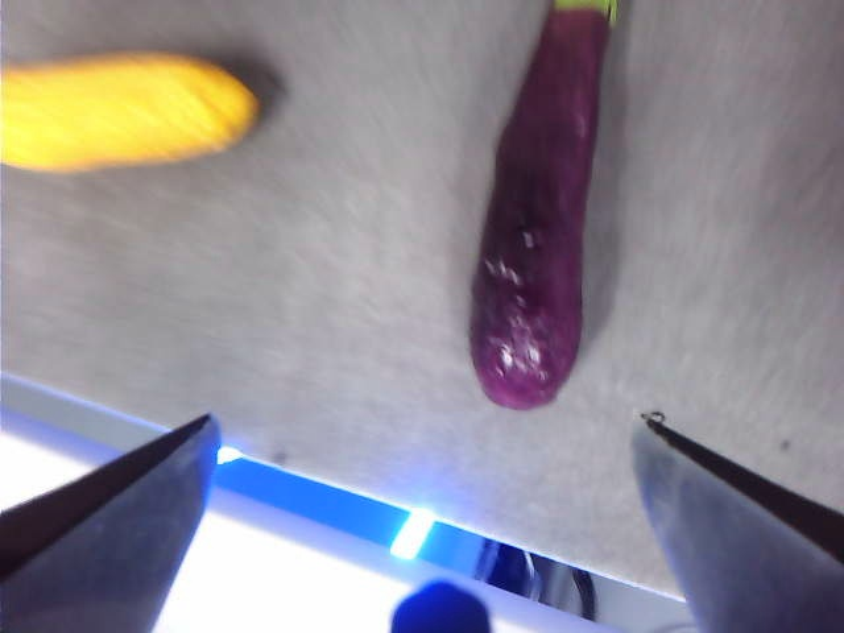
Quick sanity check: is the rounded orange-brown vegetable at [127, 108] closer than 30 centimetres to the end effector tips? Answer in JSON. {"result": true}
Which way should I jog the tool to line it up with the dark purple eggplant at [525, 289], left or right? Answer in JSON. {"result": "right"}
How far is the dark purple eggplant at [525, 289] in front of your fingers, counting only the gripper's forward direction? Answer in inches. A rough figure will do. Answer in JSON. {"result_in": 3}
